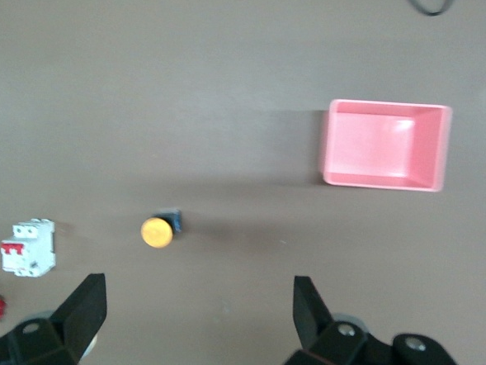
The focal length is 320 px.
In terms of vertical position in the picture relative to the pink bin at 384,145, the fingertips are further down.
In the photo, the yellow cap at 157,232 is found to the left of the gripper.
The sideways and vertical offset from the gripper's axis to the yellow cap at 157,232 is 0.07 m left and 0.05 m down.
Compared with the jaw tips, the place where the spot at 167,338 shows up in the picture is lower.
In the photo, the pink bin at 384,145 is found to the right of the gripper.
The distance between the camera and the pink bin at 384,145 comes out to 0.47 m.
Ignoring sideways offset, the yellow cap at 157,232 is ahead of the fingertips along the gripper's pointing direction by 0.25 m.
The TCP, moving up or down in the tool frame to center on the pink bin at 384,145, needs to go 0.06 m up.
